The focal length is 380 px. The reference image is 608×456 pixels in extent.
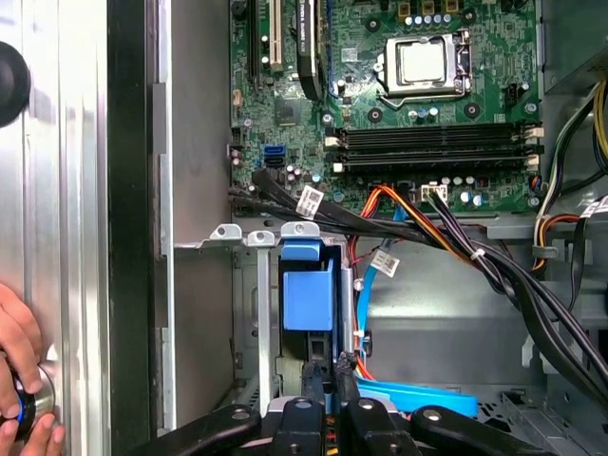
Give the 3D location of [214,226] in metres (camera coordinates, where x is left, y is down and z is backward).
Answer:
(0.065, -0.004, -0.272)

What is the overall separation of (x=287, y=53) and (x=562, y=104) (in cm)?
22.4

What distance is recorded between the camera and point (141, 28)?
16.0 cm

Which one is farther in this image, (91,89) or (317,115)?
(91,89)

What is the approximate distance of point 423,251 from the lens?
31.3cm

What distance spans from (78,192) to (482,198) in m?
0.357

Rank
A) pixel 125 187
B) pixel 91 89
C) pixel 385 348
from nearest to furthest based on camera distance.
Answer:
pixel 125 187
pixel 385 348
pixel 91 89

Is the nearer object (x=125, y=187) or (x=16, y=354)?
(x=125, y=187)

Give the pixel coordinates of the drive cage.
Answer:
(256, 314)

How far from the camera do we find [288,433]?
96 millimetres

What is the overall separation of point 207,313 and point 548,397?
10.50 inches

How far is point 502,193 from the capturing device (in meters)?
0.290

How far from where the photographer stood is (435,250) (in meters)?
0.312

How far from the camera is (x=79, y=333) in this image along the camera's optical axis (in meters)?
0.352

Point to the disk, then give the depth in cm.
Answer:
[308,300], 16.7 cm

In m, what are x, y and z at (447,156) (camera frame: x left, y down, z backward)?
(-0.110, -0.058, -0.288)

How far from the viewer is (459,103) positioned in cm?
29.4

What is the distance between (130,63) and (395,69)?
0.209 m

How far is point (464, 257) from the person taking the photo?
0.793 ft
